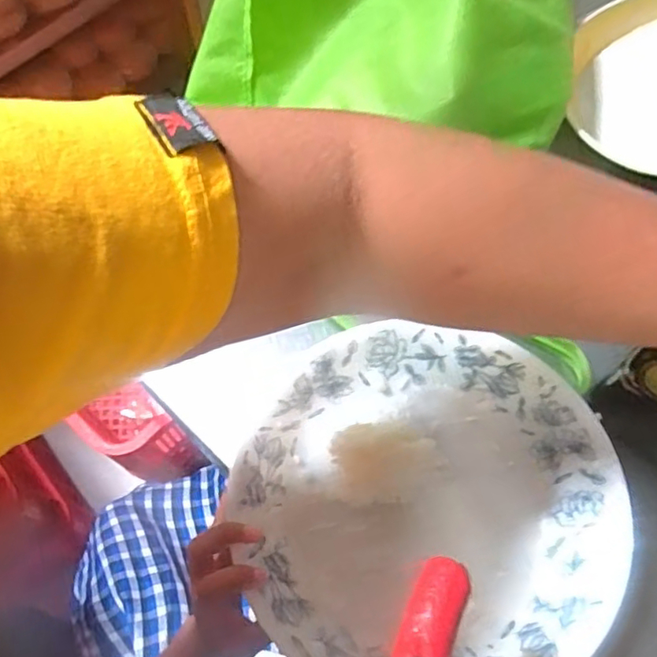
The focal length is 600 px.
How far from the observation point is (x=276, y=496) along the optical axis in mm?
339

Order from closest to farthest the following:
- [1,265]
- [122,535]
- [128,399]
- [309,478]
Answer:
1. [1,265]
2. [309,478]
3. [122,535]
4. [128,399]

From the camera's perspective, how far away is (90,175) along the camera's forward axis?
5.89 inches

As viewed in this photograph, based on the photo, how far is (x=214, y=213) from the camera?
170mm

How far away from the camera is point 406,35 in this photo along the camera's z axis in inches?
15.17

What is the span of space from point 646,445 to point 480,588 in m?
0.137

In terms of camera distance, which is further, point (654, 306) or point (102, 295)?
point (654, 306)

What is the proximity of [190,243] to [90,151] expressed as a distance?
0.033 metres

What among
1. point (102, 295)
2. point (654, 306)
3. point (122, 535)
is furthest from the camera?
point (122, 535)

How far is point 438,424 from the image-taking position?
37.1 centimetres

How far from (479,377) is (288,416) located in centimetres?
11.8

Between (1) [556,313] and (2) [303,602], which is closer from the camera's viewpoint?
(1) [556,313]

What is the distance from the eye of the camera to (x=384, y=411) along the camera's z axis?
0.373 m

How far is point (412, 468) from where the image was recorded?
1.089ft

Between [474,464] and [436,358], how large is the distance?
68mm

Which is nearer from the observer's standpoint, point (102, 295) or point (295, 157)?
point (102, 295)

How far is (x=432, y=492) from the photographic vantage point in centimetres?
35.0

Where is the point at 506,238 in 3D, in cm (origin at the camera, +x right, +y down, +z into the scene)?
(6.2, -3.1, 21.5)

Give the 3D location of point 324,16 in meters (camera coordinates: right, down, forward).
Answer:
(-0.004, -0.201, 0.408)

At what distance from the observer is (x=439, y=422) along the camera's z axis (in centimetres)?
37.1

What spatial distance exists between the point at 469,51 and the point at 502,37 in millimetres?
26

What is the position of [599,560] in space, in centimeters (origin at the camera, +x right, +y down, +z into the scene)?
(14.2, 12.3, 31.0)

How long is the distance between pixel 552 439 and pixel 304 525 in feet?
0.500
